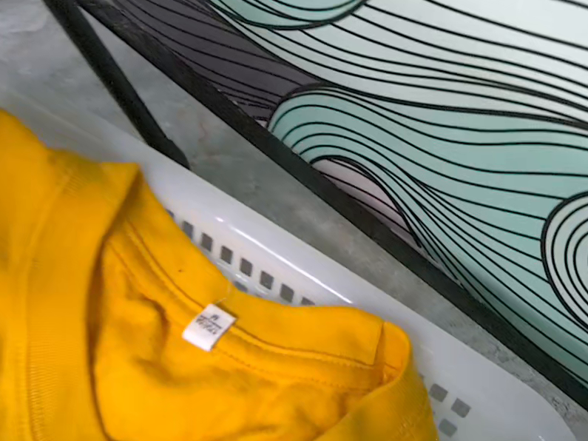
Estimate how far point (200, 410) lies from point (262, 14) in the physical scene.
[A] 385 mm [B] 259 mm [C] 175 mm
[B] 259 mm
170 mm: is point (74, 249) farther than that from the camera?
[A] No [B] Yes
[B] Yes
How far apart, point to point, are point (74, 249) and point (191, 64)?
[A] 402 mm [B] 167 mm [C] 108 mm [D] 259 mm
[D] 259 mm
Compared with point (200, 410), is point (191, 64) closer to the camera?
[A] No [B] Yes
[A] No
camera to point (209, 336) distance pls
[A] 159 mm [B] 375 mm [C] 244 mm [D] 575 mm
[C] 244 mm
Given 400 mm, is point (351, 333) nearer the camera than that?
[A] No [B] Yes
[B] Yes
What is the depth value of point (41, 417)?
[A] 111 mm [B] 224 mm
[B] 224 mm
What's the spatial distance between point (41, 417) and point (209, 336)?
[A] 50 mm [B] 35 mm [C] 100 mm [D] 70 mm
[D] 70 mm
